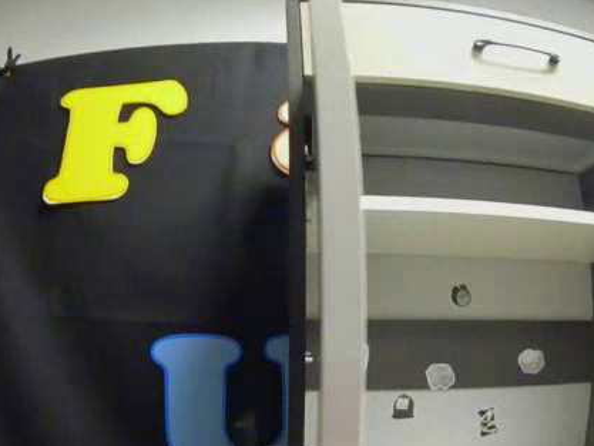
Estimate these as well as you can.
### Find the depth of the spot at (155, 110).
About 782 millimeters

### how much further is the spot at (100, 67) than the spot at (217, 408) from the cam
About 193 millimeters

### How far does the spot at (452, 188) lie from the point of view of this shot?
About 714 millimeters

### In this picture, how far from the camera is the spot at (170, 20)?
About 936 millimeters

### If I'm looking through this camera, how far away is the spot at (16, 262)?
About 671 millimeters

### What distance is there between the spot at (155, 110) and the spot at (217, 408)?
About 592 millimeters

